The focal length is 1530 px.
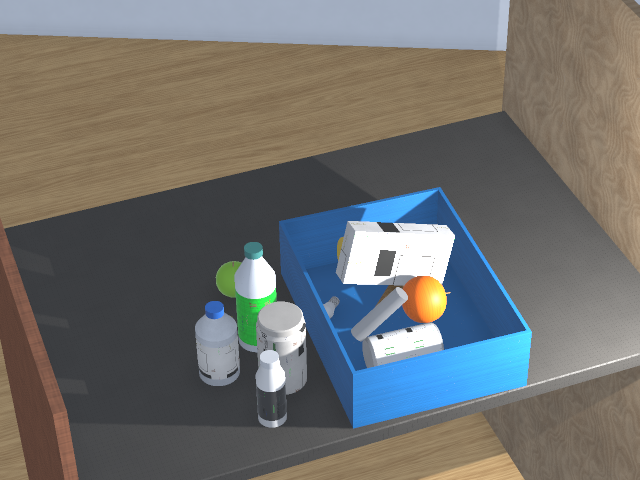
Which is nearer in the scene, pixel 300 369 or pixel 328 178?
pixel 300 369

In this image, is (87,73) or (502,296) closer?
(502,296)

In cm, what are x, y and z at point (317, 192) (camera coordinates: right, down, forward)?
(-0.5, -9.1, 291.2)

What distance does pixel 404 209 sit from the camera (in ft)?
8.924

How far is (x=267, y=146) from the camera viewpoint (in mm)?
4529

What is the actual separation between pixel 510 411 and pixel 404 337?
1.061 meters

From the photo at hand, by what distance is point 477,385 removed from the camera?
97.04 inches

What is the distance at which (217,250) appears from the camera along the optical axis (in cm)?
278.3

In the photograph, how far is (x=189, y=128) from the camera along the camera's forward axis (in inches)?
181.35

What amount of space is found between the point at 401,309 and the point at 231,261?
309 millimetres

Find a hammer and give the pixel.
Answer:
(380, 311)

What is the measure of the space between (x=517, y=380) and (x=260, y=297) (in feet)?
1.444

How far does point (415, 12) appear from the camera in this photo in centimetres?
485.1

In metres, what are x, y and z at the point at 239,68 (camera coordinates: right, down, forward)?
(-0.256, -0.545, 4.857)

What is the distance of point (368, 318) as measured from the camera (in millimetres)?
2484

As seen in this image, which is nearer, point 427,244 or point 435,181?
point 427,244

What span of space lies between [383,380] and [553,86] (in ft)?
2.547

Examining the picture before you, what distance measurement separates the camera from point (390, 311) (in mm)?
2469

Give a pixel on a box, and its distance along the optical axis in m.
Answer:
(393, 252), 2.526 m
